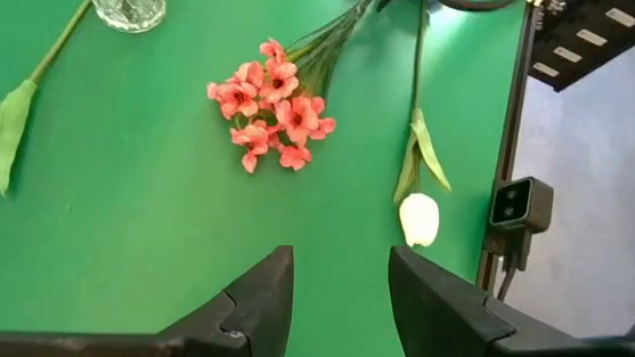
Q: Robot, how far are your fingertips from the long leaf at (17, 102) (meters)? Digits only.
A: 0.320
Q: Is the stem at (71, 25) located at the right of the gripper, in this picture? Reply YES or NO.
A: NO.
Q: Camera frame question: should the TCP go up or down to point at the stem at (71, 25)?
A: up
